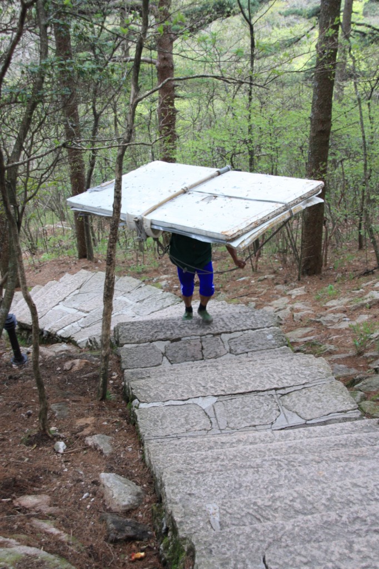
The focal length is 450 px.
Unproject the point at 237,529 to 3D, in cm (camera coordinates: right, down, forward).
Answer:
(20, 102, 188)

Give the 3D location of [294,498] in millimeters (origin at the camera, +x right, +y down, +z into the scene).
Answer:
(485, 990, 2100)

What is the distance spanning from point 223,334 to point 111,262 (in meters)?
1.98

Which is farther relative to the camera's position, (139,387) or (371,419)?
(139,387)

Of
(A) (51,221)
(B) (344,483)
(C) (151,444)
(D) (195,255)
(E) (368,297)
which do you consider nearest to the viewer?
(B) (344,483)

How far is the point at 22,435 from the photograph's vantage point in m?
3.36

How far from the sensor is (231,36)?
12.6 meters

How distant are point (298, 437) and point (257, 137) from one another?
6355mm

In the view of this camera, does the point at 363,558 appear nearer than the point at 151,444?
Yes

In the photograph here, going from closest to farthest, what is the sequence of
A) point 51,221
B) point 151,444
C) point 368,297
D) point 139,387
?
point 151,444
point 139,387
point 368,297
point 51,221

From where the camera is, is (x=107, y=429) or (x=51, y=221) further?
(x=51, y=221)

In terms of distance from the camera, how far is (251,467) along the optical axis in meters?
2.47

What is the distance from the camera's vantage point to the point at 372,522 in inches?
73.9

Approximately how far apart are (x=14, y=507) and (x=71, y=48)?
770 centimetres

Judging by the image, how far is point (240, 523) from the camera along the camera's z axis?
1.99 m

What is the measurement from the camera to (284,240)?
8.29m

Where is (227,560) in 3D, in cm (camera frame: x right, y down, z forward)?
(14, 105, 173)

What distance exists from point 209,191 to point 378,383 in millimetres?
2385

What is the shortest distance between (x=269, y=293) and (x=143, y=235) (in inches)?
137

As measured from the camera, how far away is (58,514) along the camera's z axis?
2.46 meters

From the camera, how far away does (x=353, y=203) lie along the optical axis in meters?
8.61

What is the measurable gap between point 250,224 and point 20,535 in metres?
2.69

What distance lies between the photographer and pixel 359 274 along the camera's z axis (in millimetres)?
7520
